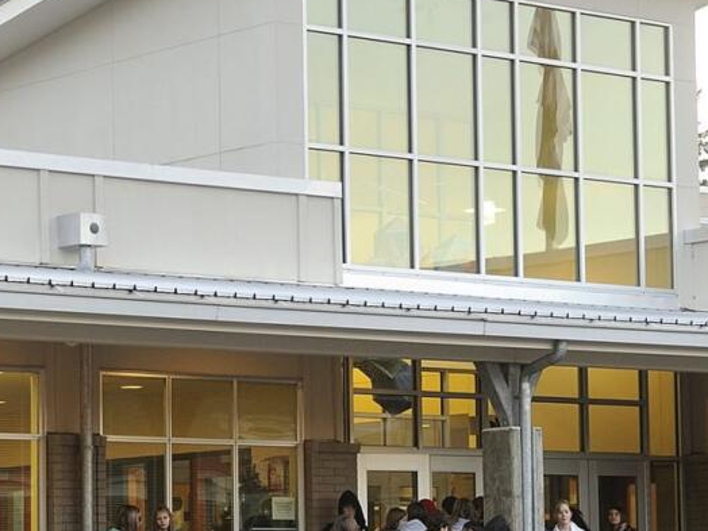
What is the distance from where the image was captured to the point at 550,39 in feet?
92.4

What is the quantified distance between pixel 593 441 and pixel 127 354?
23.8 feet

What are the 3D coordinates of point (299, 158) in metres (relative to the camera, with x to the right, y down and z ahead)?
(-0.62, -1.20, 25.61)

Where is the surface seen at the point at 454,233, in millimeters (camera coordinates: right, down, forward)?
(1192, -383, 26876)

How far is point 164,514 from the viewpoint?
71.5ft

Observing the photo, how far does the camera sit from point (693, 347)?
23285 mm

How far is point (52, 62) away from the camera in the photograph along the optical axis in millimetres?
28841

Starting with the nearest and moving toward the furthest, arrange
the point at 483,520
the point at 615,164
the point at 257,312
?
the point at 257,312 → the point at 483,520 → the point at 615,164

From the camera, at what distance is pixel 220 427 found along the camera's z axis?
79.1 feet

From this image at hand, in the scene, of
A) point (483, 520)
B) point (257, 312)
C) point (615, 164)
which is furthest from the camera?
point (615, 164)

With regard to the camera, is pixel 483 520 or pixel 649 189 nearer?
pixel 483 520

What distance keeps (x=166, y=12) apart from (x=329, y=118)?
2.72 meters

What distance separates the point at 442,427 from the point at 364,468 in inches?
52.8

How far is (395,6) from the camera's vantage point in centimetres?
2688

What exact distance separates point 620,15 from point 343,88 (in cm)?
455

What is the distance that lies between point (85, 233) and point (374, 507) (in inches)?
204

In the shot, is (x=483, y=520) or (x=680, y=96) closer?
(x=483, y=520)

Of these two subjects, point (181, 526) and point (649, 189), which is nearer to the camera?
point (181, 526)

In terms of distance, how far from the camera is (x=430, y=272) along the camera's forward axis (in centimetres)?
2640

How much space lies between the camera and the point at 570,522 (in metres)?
22.0

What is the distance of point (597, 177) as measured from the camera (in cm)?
2833

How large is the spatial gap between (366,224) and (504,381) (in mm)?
4240

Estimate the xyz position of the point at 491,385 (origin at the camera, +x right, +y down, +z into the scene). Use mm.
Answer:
(1357, 1190, 22387)
